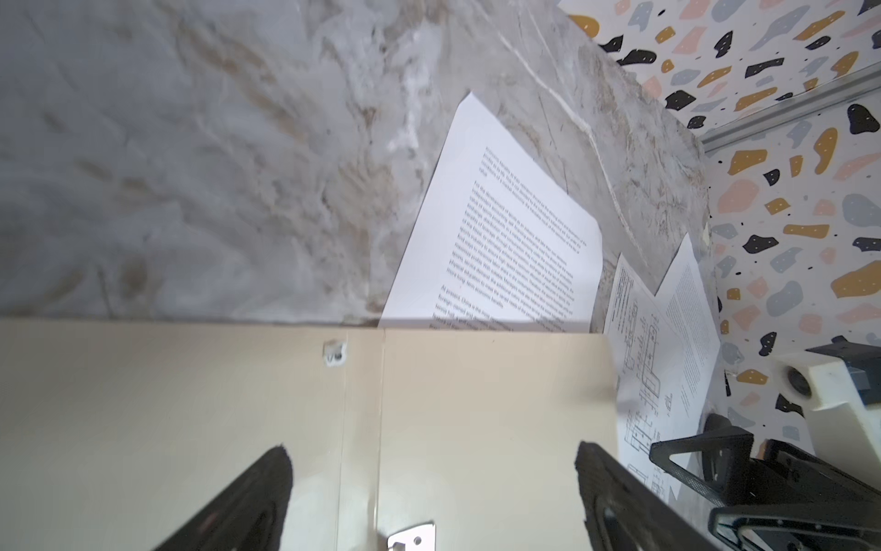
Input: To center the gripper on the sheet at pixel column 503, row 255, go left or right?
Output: Looks like right.
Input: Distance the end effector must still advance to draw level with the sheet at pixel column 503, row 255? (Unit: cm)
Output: Around 16.8cm to go.
